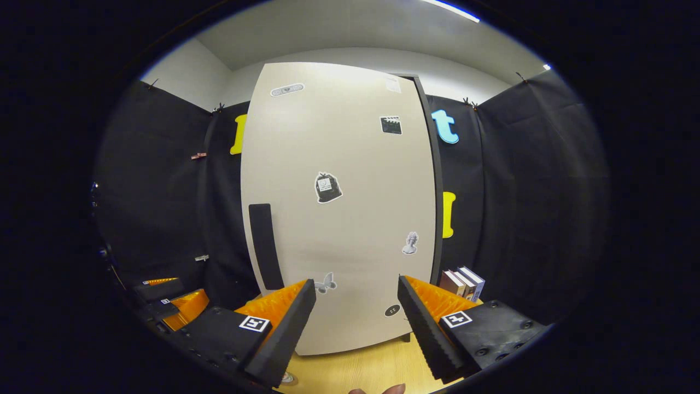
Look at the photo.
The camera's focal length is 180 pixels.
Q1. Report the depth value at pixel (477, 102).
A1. 1008 millimetres

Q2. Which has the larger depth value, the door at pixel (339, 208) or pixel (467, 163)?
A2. pixel (467, 163)

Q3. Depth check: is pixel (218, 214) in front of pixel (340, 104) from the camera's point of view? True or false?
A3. false

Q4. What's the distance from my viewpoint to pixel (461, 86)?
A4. 1017 millimetres

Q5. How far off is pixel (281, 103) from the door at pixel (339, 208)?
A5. 243 millimetres

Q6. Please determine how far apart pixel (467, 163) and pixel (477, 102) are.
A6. 773 millimetres

